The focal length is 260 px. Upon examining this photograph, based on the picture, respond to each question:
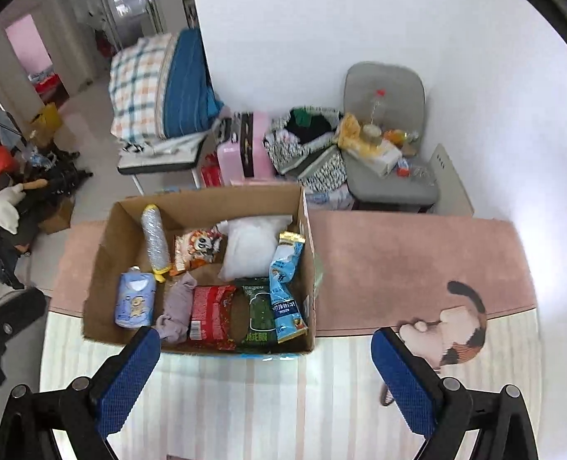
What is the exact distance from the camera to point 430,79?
831 millimetres

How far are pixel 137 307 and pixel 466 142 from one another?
3.490 feet

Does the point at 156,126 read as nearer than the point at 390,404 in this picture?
No

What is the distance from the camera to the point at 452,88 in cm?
71.7

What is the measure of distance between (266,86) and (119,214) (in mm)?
845

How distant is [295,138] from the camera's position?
1019 mm

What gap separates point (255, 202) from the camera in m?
0.412

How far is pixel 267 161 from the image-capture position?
96.2 cm

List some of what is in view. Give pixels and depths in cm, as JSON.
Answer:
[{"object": "blue packet", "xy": [285, 285], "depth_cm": 36.1}, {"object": "open cardboard box", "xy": [101, 273], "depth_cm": 32.6}, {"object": "mauve cloth", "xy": [178, 310], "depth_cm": 34.2}, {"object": "blue tissue pack", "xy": [134, 302], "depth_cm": 35.1}, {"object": "white pillow", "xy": [252, 244], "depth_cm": 38.0}, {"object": "green packet", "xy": [261, 312], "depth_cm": 33.3}]

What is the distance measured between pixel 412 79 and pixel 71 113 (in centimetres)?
384.1

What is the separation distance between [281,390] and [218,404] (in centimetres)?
10.0

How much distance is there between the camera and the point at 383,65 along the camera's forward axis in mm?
825

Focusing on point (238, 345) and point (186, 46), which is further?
point (186, 46)

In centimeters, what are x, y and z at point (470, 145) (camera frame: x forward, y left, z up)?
(68.9, -66.0, 31.6)

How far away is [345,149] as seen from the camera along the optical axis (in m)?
0.971

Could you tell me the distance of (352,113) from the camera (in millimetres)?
979

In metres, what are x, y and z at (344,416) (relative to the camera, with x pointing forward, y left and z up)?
(0.302, -0.099, -0.277)

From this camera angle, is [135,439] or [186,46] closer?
[135,439]
